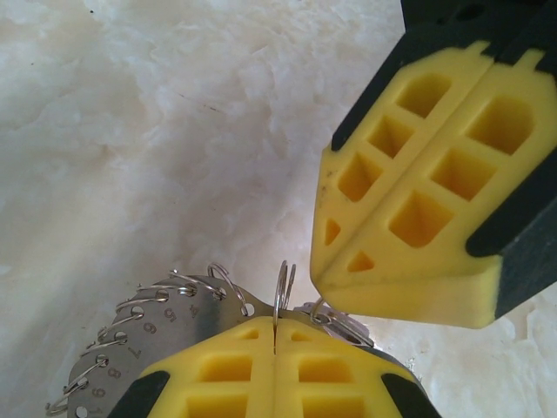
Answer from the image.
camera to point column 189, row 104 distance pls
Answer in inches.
Around 9.6 in.
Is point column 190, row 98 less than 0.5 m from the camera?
yes
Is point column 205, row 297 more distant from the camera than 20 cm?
no
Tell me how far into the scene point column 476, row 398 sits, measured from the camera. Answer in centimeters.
Estimated at 19.2 cm.
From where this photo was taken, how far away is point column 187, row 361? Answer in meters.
Approximately 0.069 m.
